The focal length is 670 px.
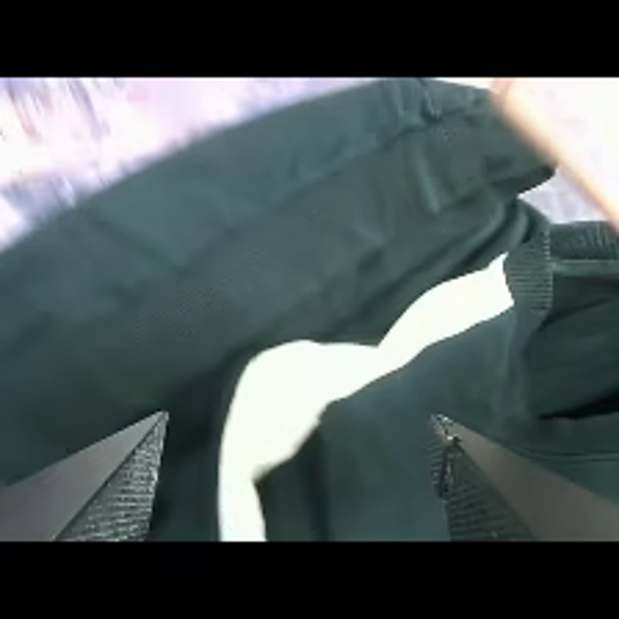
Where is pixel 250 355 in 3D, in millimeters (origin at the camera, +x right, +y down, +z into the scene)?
(-19, 17, 327)

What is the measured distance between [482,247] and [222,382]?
7.63 inches

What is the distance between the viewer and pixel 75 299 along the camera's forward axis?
0.294 m

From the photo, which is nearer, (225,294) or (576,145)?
(225,294)

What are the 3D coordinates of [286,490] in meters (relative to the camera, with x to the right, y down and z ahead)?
(-0.001, 0.080, 0.311)

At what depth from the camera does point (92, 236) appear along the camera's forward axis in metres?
0.304

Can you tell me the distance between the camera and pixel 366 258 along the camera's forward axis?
1.225ft

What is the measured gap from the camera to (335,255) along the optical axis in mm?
364

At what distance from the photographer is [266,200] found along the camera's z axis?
35.3cm

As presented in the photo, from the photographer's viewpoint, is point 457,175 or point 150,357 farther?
point 457,175

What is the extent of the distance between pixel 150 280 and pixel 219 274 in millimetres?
36

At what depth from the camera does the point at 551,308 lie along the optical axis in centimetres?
39.4

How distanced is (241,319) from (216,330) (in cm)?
1.5

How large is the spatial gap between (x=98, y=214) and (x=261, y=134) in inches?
4.11

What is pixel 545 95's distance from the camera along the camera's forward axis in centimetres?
47.9

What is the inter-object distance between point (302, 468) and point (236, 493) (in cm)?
3.6

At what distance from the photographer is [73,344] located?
11.37 inches

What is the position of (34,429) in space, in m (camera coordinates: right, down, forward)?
(-0.105, 0.045, 0.274)

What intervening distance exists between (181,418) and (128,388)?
0.091 ft

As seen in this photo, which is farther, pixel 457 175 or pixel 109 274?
pixel 457 175

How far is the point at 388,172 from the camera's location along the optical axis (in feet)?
1.303
